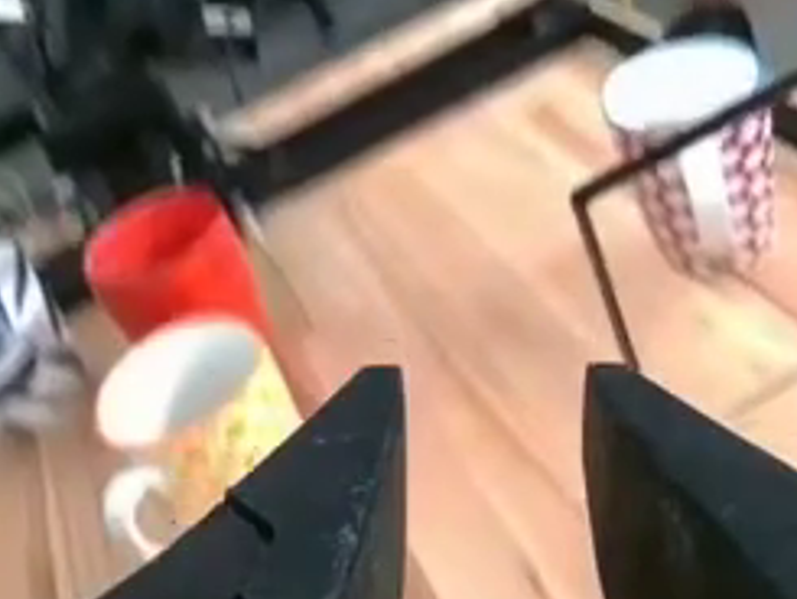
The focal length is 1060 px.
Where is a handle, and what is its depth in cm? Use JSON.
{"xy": [141, 480], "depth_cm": 46.9}
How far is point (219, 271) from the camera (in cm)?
58.8
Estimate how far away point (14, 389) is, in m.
0.645
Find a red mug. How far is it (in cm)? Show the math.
Position in the image: (170, 268)
Endpoints: (96, 298), (249, 253)
Size in the image = √((249 - 96)² + (298 - 253)²) = 159 px
Actual size ≈ 8.9 cm
Distance from the camera = focal length · actual size / size in the image = 1060 · 8.9 / 159 = 59.3 cm
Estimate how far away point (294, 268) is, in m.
0.722
